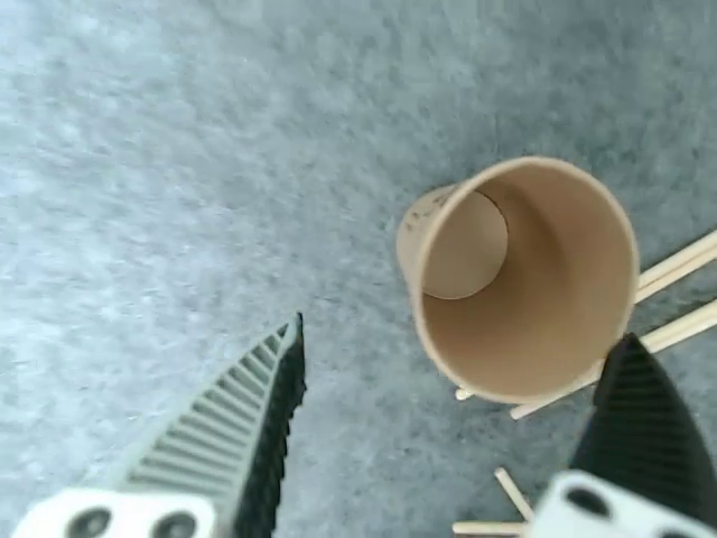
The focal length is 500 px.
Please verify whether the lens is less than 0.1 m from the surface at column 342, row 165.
No
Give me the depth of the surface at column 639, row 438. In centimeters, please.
8.6 cm
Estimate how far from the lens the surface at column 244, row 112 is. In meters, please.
0.216 m
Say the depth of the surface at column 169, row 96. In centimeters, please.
21.4 cm
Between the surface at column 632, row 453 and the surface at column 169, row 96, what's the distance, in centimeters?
20.8 cm
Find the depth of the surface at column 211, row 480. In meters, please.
0.082 m
